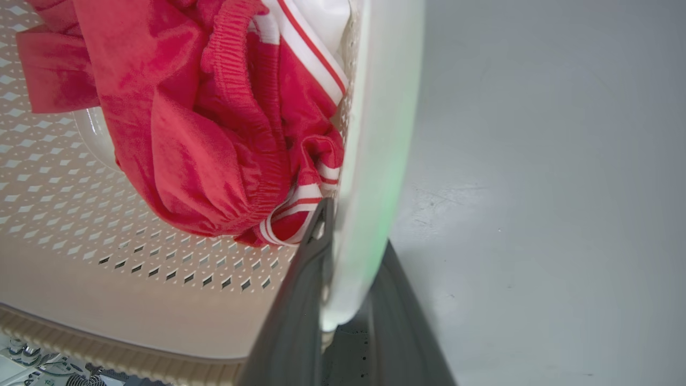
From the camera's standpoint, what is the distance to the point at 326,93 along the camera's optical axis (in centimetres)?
16.7

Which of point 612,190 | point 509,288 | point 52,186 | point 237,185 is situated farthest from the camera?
point 509,288

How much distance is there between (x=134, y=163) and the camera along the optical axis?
0.540 feet

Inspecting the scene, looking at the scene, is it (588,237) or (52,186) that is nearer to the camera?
(52,186)

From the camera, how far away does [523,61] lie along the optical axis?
23.8 centimetres

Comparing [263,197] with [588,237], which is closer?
[263,197]

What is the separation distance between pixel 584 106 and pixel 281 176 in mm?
295

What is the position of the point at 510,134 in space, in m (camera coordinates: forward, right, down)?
(0.274, 0.177, -0.058)

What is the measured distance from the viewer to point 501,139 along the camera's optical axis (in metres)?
0.277

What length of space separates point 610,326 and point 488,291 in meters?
0.197

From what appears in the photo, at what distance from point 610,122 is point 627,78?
0.042 m

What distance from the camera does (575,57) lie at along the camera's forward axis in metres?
0.229

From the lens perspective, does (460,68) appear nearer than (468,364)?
Yes

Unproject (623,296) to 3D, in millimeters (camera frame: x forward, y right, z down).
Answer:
(346, 392, 147)

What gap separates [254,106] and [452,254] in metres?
0.320

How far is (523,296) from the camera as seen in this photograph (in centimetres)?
37.5

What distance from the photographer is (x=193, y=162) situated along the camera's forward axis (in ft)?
0.483

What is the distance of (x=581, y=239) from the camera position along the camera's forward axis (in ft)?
1.042

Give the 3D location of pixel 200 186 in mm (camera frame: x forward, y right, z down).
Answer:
(151, -80, -2)

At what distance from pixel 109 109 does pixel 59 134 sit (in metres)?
0.114

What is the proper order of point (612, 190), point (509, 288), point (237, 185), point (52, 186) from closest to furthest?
point (237, 185), point (52, 186), point (612, 190), point (509, 288)

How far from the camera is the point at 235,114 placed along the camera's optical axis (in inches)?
6.15

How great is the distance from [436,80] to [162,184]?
0.814ft
